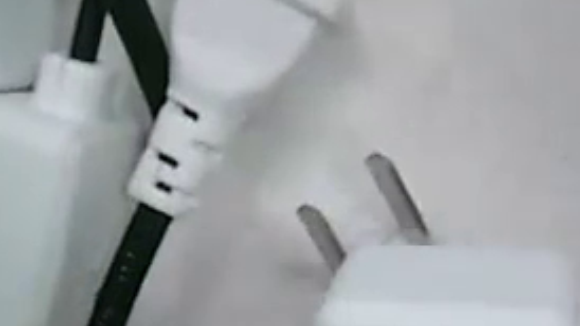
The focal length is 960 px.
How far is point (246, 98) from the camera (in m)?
0.13
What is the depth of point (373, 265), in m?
0.12
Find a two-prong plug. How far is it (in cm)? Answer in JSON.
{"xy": [248, 7], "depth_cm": 12.4}
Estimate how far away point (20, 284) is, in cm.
12.7
